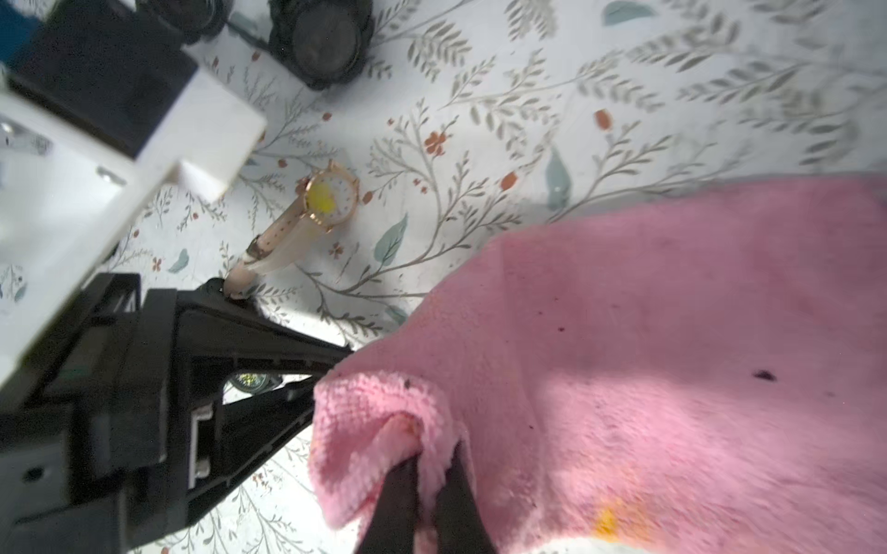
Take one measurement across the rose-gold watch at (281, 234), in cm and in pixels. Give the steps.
Real size ≈ 11.1 cm
Edges: (224, 281), (354, 176)
Size in the image = √((354 − 224)² + (281 − 176)²) = 167 px
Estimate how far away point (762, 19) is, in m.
0.13
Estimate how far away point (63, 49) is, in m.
0.07
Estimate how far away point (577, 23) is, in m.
0.15
